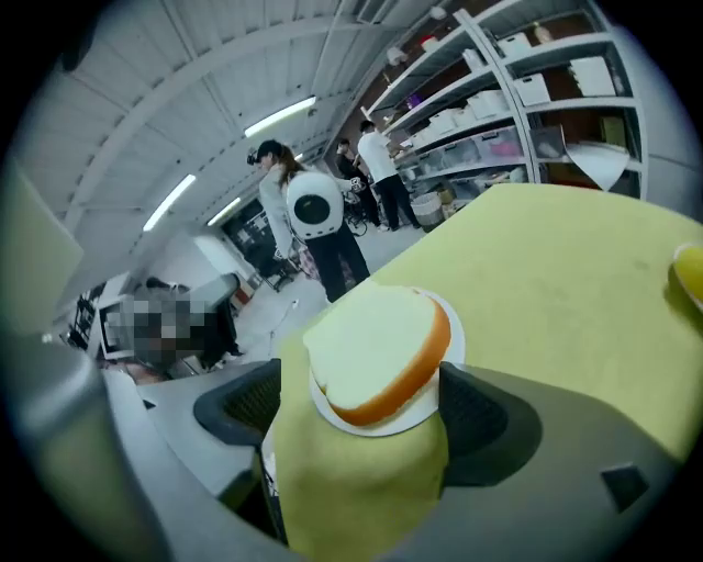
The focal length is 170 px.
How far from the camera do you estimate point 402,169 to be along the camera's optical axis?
2146mm

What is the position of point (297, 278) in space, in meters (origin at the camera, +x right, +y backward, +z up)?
(-1.235, -3.498, 0.106)

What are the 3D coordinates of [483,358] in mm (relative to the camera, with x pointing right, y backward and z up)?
(109, -111, -63)

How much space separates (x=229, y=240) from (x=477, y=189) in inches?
259.32

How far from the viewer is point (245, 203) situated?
177.75 inches

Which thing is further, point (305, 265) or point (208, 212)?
point (208, 212)

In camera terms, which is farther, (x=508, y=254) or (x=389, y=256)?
(x=389, y=256)

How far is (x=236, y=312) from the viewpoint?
3.992 metres

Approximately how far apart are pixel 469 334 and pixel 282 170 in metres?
1.243

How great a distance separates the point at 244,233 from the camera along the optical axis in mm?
4850

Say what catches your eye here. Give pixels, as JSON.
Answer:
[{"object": "bread", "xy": [374, 349]}, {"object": "plate", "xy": [388, 427]}]

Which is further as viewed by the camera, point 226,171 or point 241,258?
point 241,258

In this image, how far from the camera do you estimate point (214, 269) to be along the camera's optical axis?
3.877 m

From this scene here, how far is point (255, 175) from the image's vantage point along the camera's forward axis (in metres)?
3.838

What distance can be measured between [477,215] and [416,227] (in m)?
2.279

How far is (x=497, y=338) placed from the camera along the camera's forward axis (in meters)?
0.116

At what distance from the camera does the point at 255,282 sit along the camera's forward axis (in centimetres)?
518.2

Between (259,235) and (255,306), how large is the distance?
2713 millimetres
